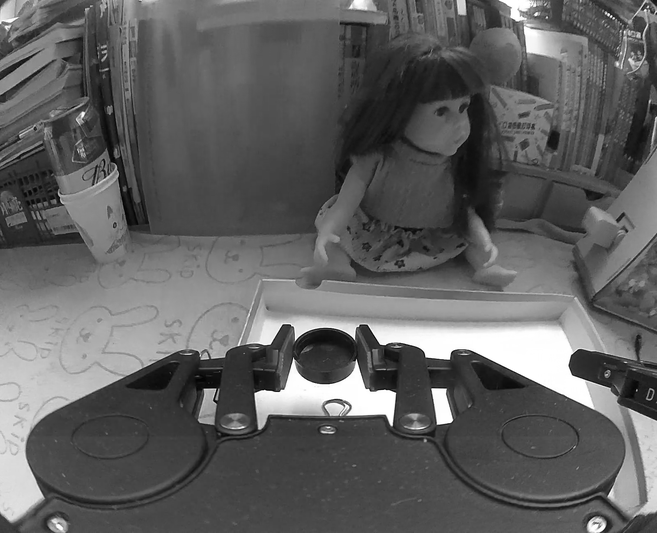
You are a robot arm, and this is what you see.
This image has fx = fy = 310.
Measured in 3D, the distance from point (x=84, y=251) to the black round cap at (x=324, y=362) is 0.355 meters.
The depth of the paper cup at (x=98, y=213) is 0.253 meters.
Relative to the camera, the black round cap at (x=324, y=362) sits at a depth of 0.146 meters.
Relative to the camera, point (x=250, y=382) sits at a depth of 0.079 meters.
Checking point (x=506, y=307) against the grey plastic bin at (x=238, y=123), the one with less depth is point (x=506, y=307).
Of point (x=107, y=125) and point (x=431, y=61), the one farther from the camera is point (x=107, y=125).
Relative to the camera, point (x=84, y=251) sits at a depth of 0.303 meters.
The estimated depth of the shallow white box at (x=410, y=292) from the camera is 0.236 meters.
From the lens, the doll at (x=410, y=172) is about 0.266 meters away.
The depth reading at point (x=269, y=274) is 0.291 meters.
